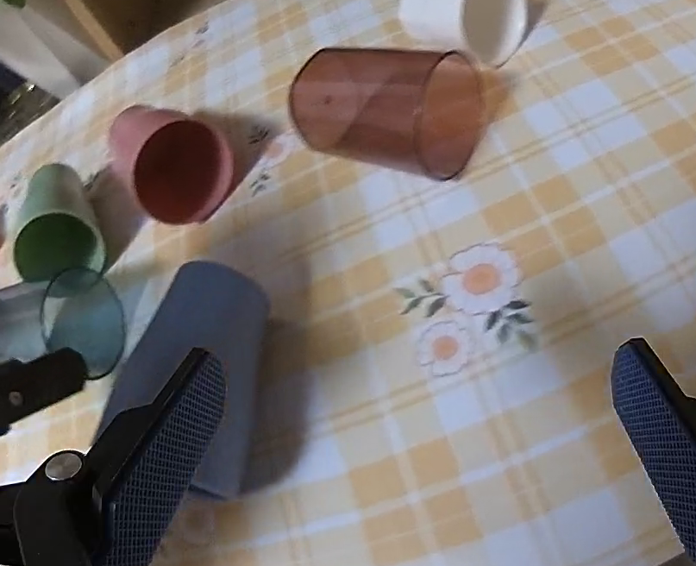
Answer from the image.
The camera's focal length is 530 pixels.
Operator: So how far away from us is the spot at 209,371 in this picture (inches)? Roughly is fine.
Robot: Roughly 4 inches.
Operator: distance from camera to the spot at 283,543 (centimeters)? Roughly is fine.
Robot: I'd estimate 23 centimeters.
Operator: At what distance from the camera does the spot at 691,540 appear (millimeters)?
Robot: Close to 69 millimeters.
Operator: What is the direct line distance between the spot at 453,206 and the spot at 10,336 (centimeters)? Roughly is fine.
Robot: Around 28 centimeters, point to point.
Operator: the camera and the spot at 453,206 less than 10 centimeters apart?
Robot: no
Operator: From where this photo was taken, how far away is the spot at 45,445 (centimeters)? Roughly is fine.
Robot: The spot at 45,445 sits about 31 centimeters away.
